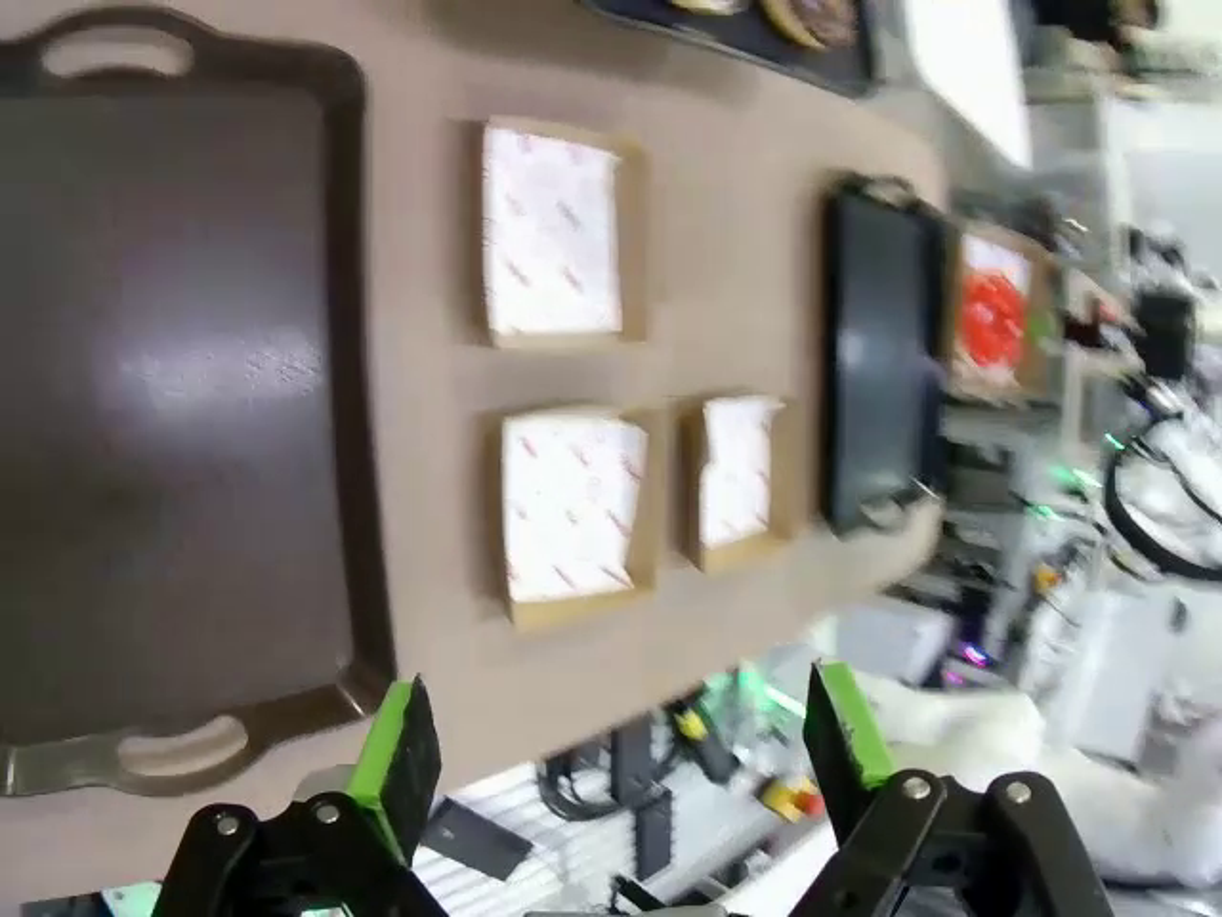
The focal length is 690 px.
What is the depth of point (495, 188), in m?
0.419
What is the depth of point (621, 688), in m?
0.567
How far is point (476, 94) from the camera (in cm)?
39.9
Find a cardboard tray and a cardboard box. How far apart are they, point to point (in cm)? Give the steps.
Cardboard tray: pixel (634, 163), depth ≈ 47.9 cm
Cardboard box: pixel (718, 554), depth ≈ 61.2 cm
Difference in the image plane ≈ 31.3 cm
Depth difference = 61.2 - 47.9 = 13.3 cm
Straight-line distance = sqrt(difference in the image plane^2 + depth difference^2) = sqrt(31.3^2 + 13.3^2) = 34.0 cm
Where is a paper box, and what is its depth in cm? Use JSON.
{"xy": [562, 191], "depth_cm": 45.4}
